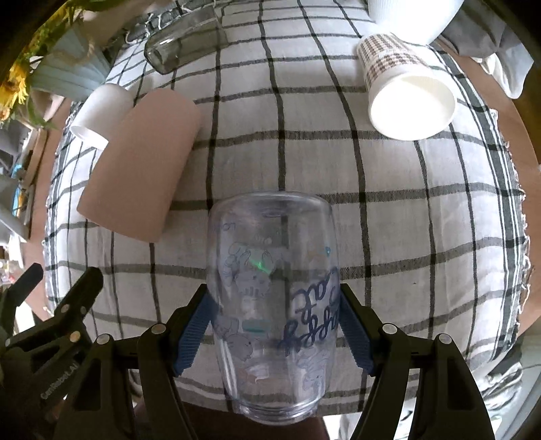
The 3D distance between pixel column 268, row 362 and pixel column 418, row 93 comes to 17.9 cm.
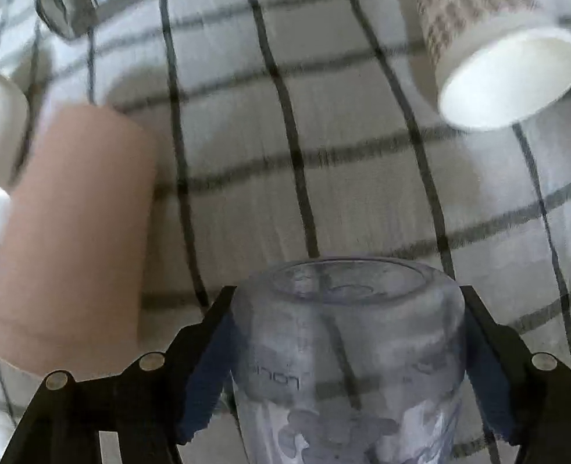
The 3D distance between pixel column 217, row 240 and pixel column 441, row 36 comes to 13.5 cm.
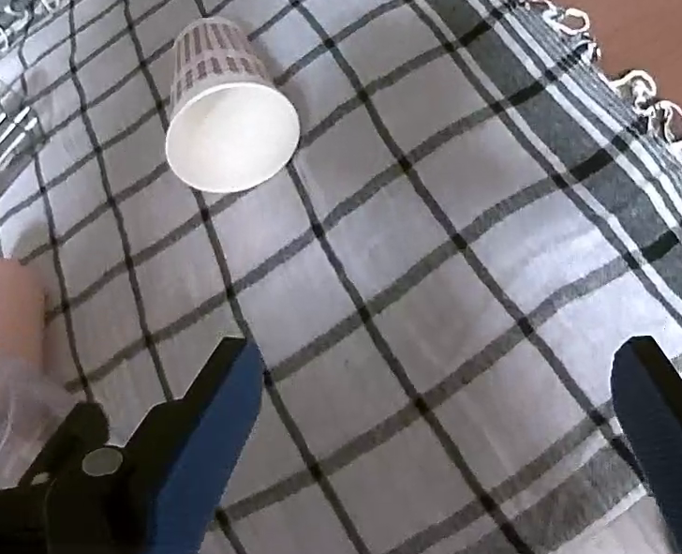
The 3D distance between pixel column 348, row 309 and pixel column 579, row 541 comes to 15.4 cm.
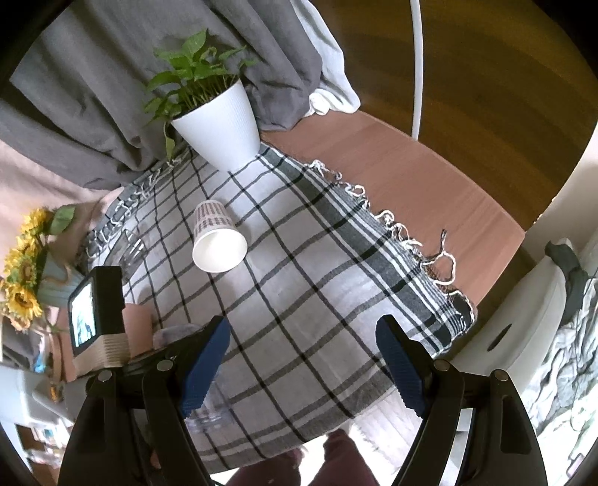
The 3D distance between pixel column 139, row 227 and pixel column 413, row 430 comes to 119.6 cm.
